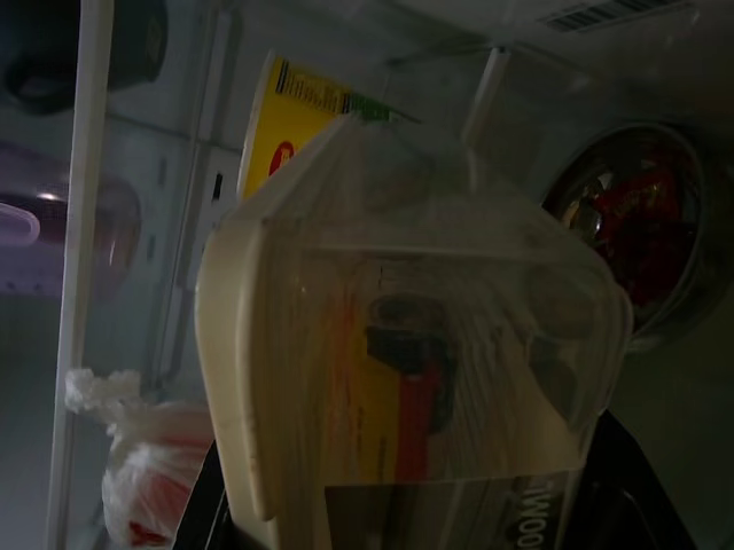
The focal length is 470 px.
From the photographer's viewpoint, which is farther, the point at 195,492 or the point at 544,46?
the point at 544,46

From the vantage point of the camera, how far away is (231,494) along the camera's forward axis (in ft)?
0.199

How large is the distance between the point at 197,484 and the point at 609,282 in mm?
66

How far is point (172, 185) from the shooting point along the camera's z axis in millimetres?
500

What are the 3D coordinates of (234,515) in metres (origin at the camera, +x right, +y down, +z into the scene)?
(-0.018, 0.032, 0.061)

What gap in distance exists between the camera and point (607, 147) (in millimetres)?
370

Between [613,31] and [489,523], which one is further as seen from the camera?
[613,31]

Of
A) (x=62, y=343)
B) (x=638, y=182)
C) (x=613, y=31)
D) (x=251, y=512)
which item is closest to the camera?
(x=251, y=512)

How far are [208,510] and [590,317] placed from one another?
0.195 feet

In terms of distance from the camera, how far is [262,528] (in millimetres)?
60

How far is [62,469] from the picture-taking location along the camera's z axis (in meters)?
0.290

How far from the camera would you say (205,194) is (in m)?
0.523

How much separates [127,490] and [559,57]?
35.2 cm

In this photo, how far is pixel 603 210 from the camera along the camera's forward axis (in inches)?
14.92

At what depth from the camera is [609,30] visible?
17.9 cm

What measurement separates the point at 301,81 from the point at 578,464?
221 millimetres

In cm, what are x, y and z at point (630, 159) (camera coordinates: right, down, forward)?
(20.0, -8.4, 35.4)

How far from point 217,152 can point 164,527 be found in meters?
0.367

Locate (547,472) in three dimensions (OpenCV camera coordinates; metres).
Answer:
(0.025, 0.029, 0.066)

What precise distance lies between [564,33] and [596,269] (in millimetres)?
169

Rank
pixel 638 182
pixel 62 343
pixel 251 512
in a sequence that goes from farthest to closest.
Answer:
pixel 638 182 > pixel 62 343 > pixel 251 512

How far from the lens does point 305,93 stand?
236mm

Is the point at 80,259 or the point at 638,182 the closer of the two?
the point at 80,259
